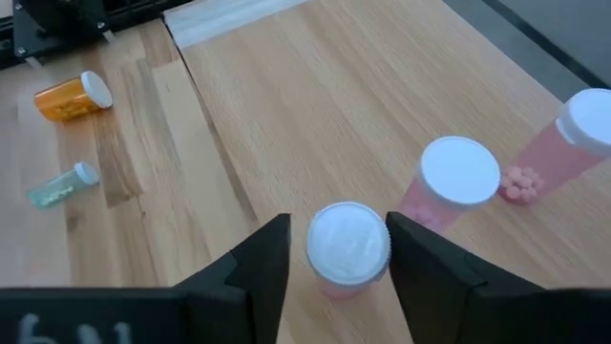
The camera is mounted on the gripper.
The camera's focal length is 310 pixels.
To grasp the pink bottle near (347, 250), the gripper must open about 2.6 cm.
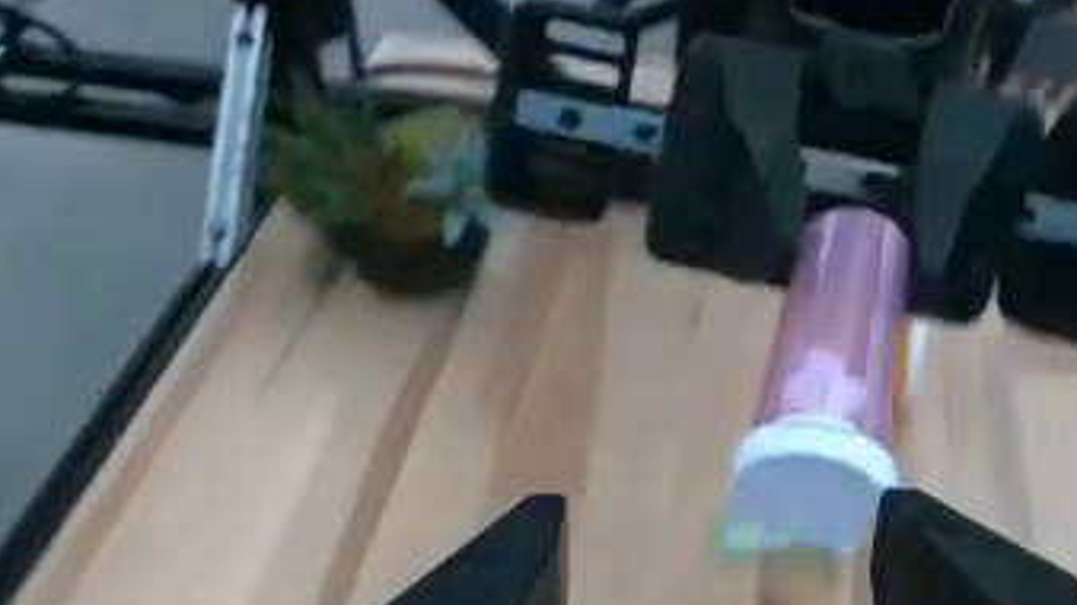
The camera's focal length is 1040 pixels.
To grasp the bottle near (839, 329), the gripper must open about 2.3 cm.
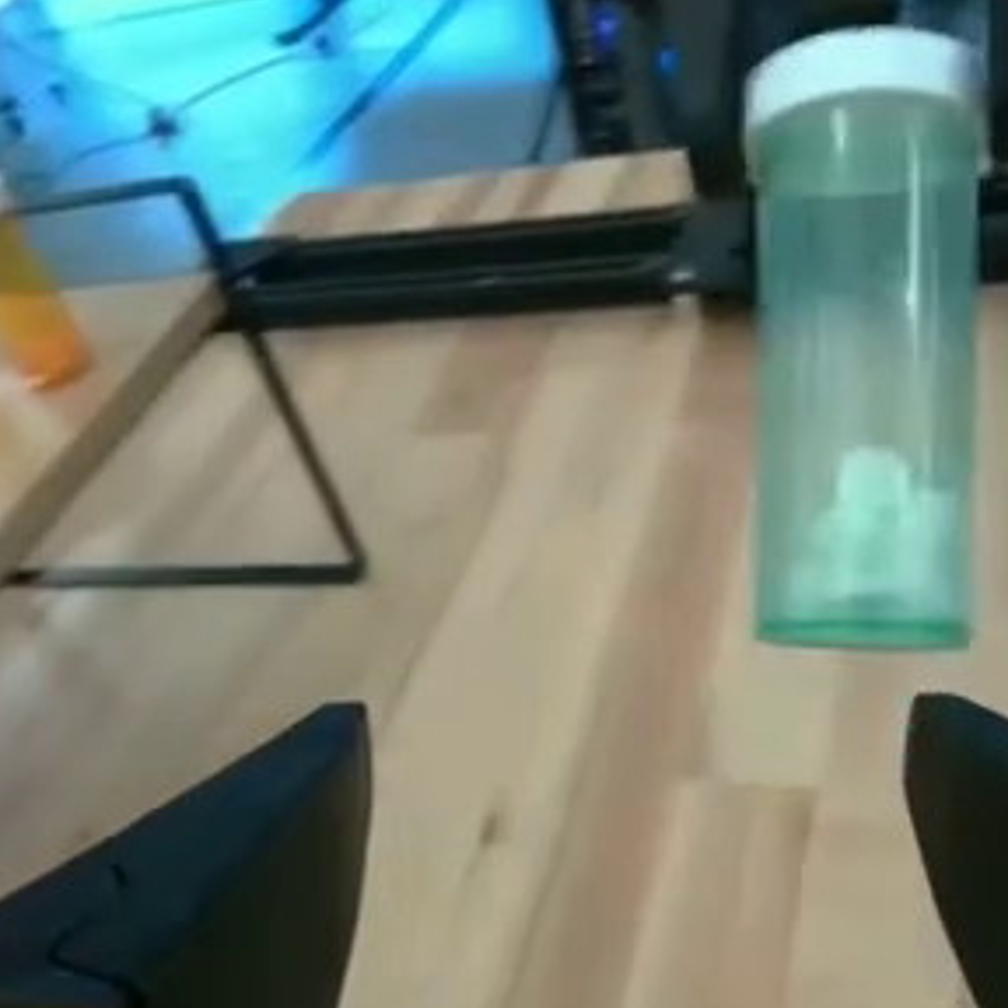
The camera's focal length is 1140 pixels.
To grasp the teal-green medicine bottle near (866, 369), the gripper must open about 2.2 cm.
